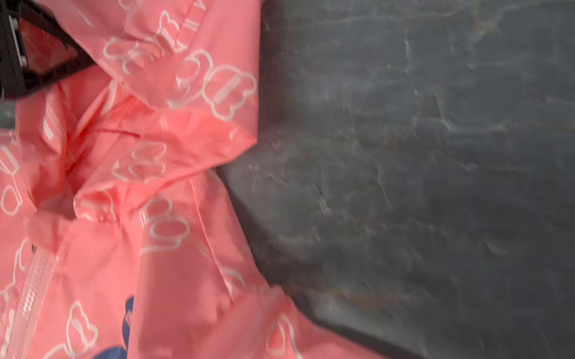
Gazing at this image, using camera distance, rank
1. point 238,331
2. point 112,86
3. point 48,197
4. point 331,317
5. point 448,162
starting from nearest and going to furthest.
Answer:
point 238,331 → point 331,317 → point 448,162 → point 48,197 → point 112,86

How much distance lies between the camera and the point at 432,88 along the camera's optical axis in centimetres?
22.0

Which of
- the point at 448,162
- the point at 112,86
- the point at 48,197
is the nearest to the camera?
the point at 448,162

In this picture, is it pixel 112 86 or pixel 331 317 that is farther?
pixel 112 86

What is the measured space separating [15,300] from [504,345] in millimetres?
323

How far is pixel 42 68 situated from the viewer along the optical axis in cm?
21.5

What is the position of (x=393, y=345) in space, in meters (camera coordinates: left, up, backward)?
(-0.053, -0.081, -0.172)

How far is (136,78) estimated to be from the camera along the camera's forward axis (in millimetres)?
224

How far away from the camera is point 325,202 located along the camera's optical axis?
20.6 centimetres

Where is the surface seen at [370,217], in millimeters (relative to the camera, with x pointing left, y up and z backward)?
(-46, -21, -198)

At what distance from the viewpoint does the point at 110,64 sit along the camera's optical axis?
0.223 m

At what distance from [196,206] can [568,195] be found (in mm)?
193

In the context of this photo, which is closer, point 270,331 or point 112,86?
point 270,331

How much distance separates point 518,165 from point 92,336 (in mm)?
275

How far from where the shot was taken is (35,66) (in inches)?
8.26

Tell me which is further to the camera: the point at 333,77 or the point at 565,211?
the point at 333,77

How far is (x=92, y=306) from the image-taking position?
20.3 centimetres

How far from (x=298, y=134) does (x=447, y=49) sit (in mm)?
99

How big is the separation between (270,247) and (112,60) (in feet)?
0.560

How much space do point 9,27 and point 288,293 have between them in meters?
0.239

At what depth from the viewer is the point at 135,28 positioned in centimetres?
24.8

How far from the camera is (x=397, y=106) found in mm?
220

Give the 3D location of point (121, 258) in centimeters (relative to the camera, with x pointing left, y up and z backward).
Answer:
(11.9, -5.2, -20.8)
